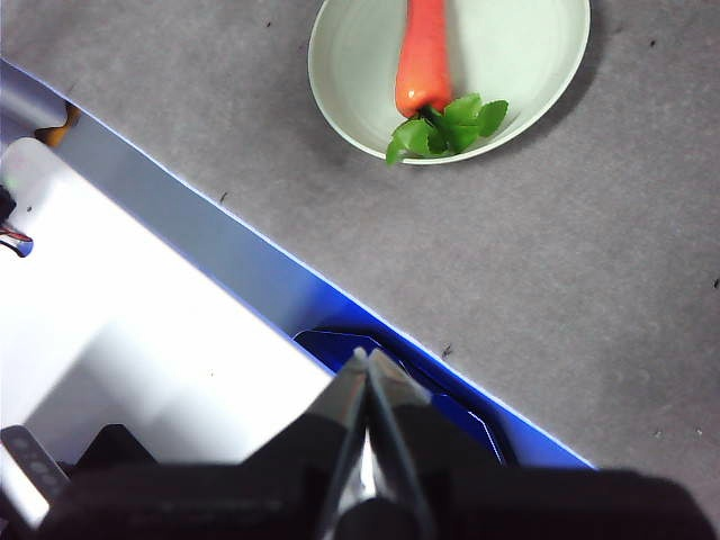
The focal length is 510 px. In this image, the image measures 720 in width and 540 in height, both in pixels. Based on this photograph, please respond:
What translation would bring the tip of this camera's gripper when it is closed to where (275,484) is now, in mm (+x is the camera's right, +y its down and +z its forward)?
(-10, -3, -79)

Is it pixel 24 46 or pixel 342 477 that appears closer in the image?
pixel 342 477

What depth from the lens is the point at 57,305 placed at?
458mm

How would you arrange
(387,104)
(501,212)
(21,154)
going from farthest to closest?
(21,154) → (387,104) → (501,212)

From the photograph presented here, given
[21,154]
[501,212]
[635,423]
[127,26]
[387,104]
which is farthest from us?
[21,154]

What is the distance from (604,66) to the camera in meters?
0.35

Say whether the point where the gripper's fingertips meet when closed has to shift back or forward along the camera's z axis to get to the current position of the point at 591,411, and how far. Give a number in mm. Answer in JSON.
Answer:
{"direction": "forward", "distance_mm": 167}

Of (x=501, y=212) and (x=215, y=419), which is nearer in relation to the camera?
(x=501, y=212)

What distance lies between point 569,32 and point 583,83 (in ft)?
0.12

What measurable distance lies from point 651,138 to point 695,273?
0.09m

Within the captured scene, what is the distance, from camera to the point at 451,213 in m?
0.35

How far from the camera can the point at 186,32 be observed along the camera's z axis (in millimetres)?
465

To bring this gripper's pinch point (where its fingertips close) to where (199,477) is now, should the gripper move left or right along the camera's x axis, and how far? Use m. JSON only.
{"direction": "left", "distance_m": 0.018}

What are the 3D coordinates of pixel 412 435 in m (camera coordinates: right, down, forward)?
(0.008, 0.029, 0.089)

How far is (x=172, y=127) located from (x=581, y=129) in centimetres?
33.0

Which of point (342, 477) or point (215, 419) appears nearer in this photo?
point (342, 477)

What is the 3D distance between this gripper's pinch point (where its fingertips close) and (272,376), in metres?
0.26

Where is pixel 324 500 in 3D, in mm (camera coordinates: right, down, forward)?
(-6, 33, 72)

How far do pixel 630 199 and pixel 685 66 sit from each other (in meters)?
0.10

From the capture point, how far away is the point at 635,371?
29.9cm

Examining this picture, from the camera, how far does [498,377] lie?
1.051ft

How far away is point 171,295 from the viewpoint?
0.42 m

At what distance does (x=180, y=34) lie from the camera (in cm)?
46.6

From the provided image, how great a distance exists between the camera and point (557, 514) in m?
0.05

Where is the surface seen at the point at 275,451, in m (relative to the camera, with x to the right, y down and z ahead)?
(-0.015, 0.030, 0.082)

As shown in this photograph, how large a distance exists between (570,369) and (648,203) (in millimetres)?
115

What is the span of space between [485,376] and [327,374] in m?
0.11
